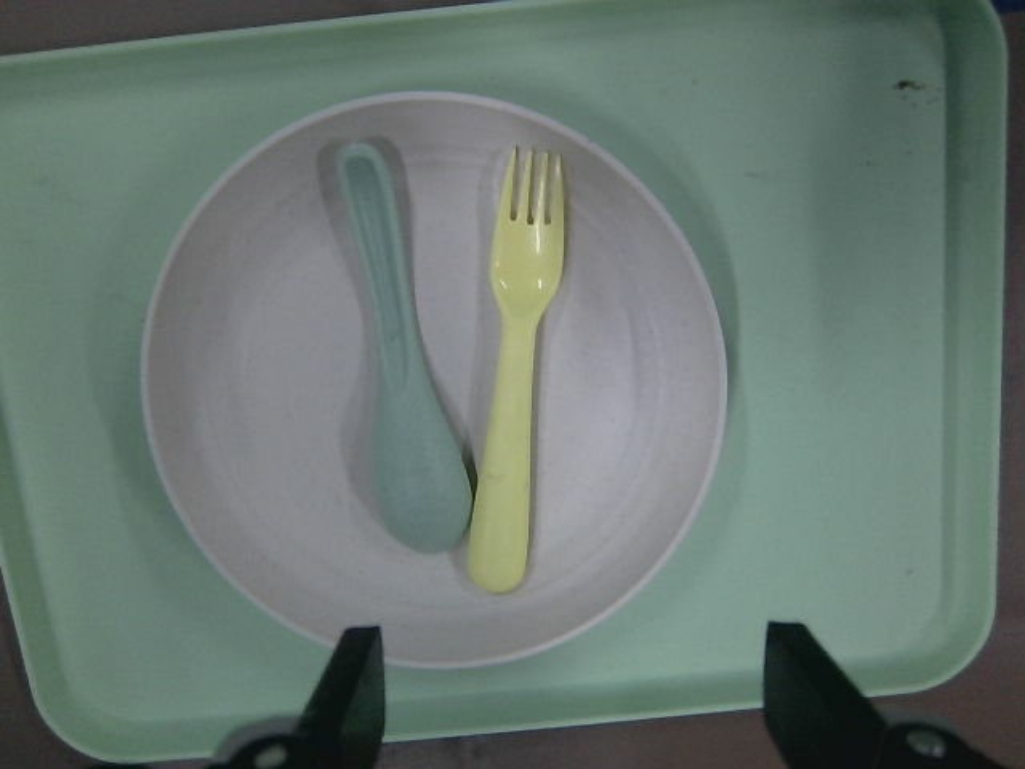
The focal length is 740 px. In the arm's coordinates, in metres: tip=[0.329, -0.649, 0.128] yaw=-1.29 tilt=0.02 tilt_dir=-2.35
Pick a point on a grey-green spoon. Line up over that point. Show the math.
Grey-green spoon: at (422, 481)
Where the gripper would land: (547, 500)
Error right in the image ≈ -0.046 m
Error up in the image ≈ 0.010 m
Image right, in the arm's axes = (cos(yaw), sin(yaw)) = (cos(-1.29), sin(-1.29)) = (0.277, -0.961)
Image up, in the arm's axes = (-sin(yaw), cos(yaw)) = (0.961, 0.277)
Move = error right · image right + error up · image up = -0.046 · (0.277, -0.961) + 0.010 · (0.961, 0.277) = (-0.003, 0.047) m
Goal = tip + move = (0.329, -0.649) + (-0.003, 0.047) = (0.326, -0.602) m
Length of the move = √((-0.003)² + 0.047²) = 0.047 m
Already lined up (within 0.02 m)? 0.047 ≥ 0.02, so no
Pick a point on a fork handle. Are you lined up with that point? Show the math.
Fork handle: at (500, 524)
Where the gripper would land: (547, 500)
Error right in the image ≈ -0.018 m
Error up in the image ≈ -0.006 m
Image right, in the arm's axes = (cos(yaw), sin(yaw)) = (cos(-1.29), sin(-1.29)) = (0.277, -0.961)
Image up, in the arm's axes = (-sin(yaw), cos(yaw)) = (0.961, 0.277)
Move = error right · image right + error up · image up = -0.018 · (0.277, -0.961) + (-0.006) · (0.961, 0.277) = (-0.011, 0.016) m
Goal = tip + move = (0.329, -0.649) + (-0.011, 0.016) = (0.318, -0.633) m
Length of the move = √((-0.011)² + 0.016²) = 0.019 m
Lined up (within 0.02 m)? 0.019 < 0.02, so yes
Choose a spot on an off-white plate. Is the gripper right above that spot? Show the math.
Off-white plate: at (258, 351)
Where the gripper would land: (547, 500)
Error right in the image ≈ -0.102 m
Error up in the image ≈ 0.060 m
Image right, in the arm's axes = (cos(yaw), sin(yaw)) = (cos(-1.29), sin(-1.29)) = (0.277, -0.961)
Image up, in the arm's axes = (-sin(yaw), cos(yaw)) = (0.961, 0.277)
Move = error right · image right + error up · image up = -0.102 · (0.277, -0.961) + 0.060 · (0.961, 0.277) = (0.029, 0.115) m
Goal = tip + move = (0.329, -0.649) + (0.029, 0.115) = (0.358, -0.534) m
Length of the move = √(0.029² + 0.115²) = 0.119 m
Lined up (within 0.02 m)? 0.119 ≥ 0.02, so no
